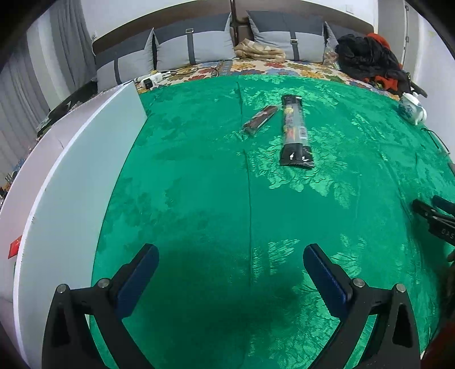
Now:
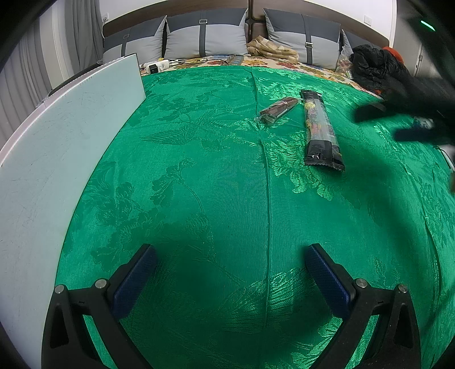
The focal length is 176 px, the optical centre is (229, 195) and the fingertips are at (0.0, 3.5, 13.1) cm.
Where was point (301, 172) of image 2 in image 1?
[276, 172]
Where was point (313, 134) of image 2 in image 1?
[287, 138]
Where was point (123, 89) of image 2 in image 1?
[126, 117]
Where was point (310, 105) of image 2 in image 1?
[288, 111]
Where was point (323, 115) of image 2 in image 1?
[299, 118]
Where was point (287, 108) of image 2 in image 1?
[267, 117]
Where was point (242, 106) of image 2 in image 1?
[230, 120]
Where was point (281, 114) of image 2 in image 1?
[261, 124]
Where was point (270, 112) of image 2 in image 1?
[251, 125]
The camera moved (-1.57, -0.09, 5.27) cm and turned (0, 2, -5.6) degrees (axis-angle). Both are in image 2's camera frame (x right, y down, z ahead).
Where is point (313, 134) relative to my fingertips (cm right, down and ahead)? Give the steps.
In image 1: (287, 138)
Lens distortion: too large to triangulate
Estimated depth ≈ 17.7 cm
Right of the camera ≈ 9.6 cm
Down from the camera ≈ -7.0 cm
From the fingertips = (right, down, depth) − fingertips = (9.6, -7.0, 17.7) − (0.0, 3.5, 13.1) = (9.6, -10.5, 4.6) cm
Is that point where the fingertips would close? no
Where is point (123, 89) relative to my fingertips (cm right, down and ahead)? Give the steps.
In image 1: (126, 117)
Lens distortion: too large to triangulate
Estimated depth ≈ 19.5 cm
Right of the camera ≈ -16.2 cm
Down from the camera ≈ -16.1 cm
From the fingertips = (right, down, depth) − fingertips = (-16.2, -16.1, 19.5) − (0.0, 3.5, 13.1) = (-16.2, -19.6, 6.4) cm
Is that point where the fingertips would close? no
